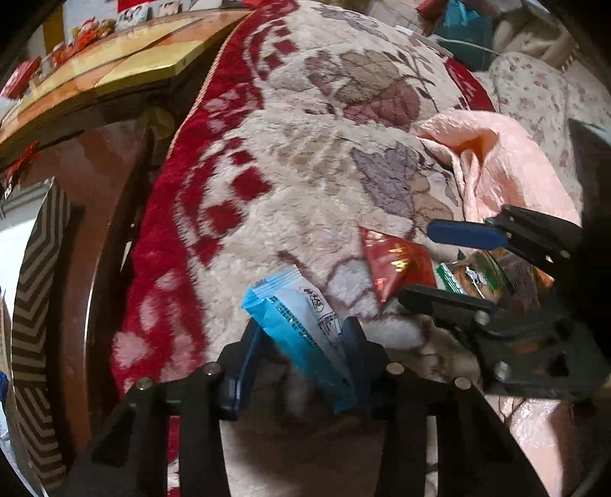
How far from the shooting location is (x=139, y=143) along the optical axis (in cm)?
15.4

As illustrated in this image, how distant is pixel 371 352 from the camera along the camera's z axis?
0.289 feet

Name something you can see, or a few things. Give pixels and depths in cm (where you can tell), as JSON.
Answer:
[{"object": "fleece blanket", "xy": [305, 152], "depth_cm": 18.8}, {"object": "pink cloth", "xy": [508, 164]}, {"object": "wooden table", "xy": [126, 57]}, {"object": "red snack packet", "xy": [393, 263], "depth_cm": 12.9}]

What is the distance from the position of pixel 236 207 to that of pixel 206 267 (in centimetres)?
4.7

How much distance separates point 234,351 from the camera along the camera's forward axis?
0.090 metres

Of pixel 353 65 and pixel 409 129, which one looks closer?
pixel 353 65

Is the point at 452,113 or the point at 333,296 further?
the point at 452,113

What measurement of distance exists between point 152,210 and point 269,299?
128mm

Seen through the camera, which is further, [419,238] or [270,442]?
[419,238]

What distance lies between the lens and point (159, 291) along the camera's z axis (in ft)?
0.425

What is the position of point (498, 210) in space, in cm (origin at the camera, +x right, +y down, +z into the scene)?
(21.9, -6.0, 19.0)

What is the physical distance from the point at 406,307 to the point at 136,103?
48.5cm

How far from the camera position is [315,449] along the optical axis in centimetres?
10.3

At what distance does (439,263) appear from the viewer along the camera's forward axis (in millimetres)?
178

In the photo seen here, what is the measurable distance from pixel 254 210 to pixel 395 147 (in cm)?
17.7

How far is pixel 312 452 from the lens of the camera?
0.335ft

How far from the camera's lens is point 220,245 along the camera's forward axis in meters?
0.144

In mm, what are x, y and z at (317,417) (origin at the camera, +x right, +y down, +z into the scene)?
(8, 84, 109)
